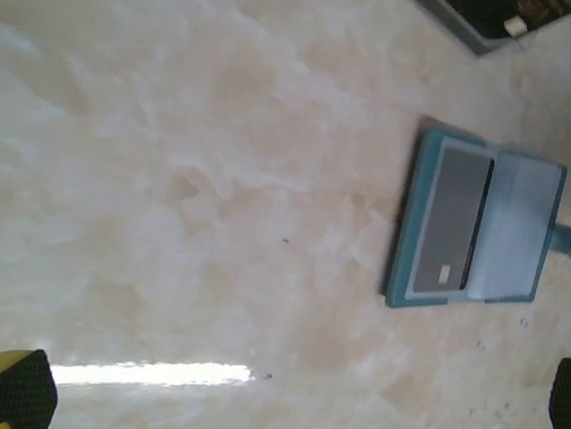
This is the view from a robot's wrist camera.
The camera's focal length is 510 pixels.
Please give distance of point x=337, y=92 from point x=505, y=81.
[A] 21.7 centimetres [B] 35.5 centimetres [C] 8.2 centimetres [D] 13.3 centimetres
-> [D] 13.3 centimetres
I'd like the distance from the camera to point x=51, y=99.
[A] 51.8 centimetres [B] 30.6 centimetres [C] 18.0 centimetres [D] 10.6 centimetres
-> [C] 18.0 centimetres
From where this photo was taken, how far away is point x=425, y=144?
[A] 13.8 centimetres [B] 27.5 centimetres
-> [B] 27.5 centimetres
How far off is point x=505, y=81 from whoever took this picture?
[A] 72.4 centimetres [B] 20.5 centimetres [C] 47.5 centimetres [D] 31.2 centimetres
-> [D] 31.2 centimetres
Looking at this photo, would you say point x=391, y=228 is nearer to the camera than point x=337, y=92?
[A] Yes [B] No
-> [B] No
At what distance from the camera does point x=25, y=320 appear?
[A] 19.4 centimetres [B] 13.1 centimetres [C] 28.7 centimetres [D] 42.7 centimetres
-> [A] 19.4 centimetres
